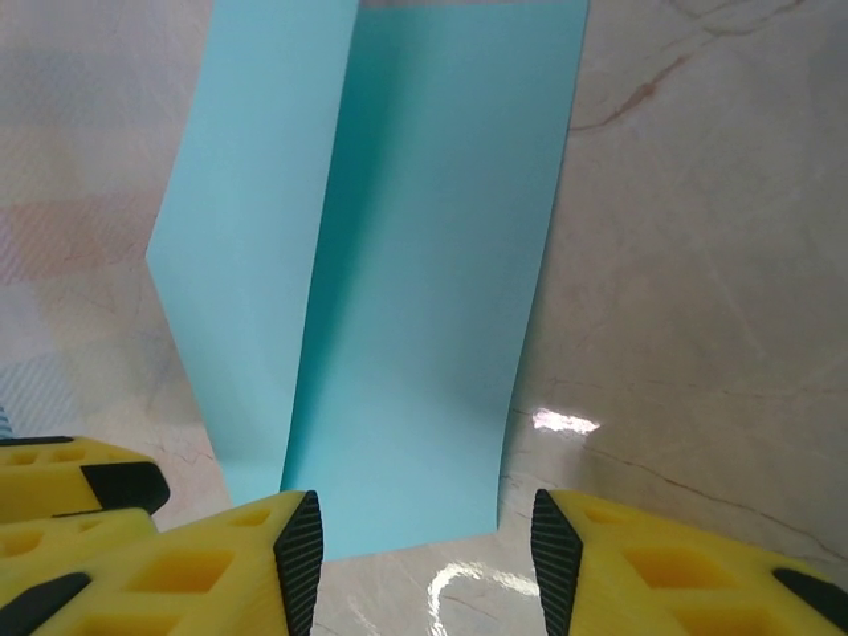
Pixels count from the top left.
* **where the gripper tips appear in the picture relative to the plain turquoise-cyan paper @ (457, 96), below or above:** below
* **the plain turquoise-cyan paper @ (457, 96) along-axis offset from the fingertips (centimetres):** 2.9
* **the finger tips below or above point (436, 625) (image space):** above
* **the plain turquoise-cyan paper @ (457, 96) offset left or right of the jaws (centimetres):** 0.5 right
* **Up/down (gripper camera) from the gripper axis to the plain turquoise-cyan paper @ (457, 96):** up
